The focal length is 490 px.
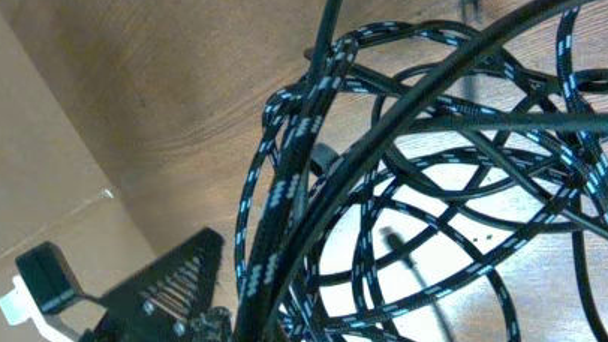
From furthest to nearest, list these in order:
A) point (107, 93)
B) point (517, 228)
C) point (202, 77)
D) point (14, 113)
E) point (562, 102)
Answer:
point (14, 113)
point (107, 93)
point (202, 77)
point (517, 228)
point (562, 102)

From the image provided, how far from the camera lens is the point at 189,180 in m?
0.672

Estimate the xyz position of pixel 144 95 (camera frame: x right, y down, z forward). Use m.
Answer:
(-0.213, -0.101, 0.625)

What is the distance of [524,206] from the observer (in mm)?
346

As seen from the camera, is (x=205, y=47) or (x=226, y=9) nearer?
(x=226, y=9)

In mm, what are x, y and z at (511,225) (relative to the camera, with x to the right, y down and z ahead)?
(141, 37, 353)

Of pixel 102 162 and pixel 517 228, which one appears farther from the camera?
pixel 102 162

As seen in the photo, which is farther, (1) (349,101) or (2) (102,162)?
(2) (102,162)

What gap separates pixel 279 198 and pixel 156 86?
0.546 m

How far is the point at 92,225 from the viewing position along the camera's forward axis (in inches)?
33.25

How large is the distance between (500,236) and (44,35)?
0.740 meters

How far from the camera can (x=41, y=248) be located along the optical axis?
0.308 meters

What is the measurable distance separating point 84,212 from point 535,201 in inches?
29.30

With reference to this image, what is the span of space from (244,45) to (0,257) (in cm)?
59.3

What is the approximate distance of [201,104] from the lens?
55.0cm

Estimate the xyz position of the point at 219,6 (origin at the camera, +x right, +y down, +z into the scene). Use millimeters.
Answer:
(-79, -152, 441)

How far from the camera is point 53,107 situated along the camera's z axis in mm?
849

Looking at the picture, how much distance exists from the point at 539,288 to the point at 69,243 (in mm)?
728

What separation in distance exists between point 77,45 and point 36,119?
21.3cm

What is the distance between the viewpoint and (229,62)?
18.67 inches

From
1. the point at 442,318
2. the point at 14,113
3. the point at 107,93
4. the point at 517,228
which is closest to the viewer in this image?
the point at 517,228

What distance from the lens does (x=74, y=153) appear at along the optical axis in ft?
2.779

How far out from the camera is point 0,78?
0.796 meters
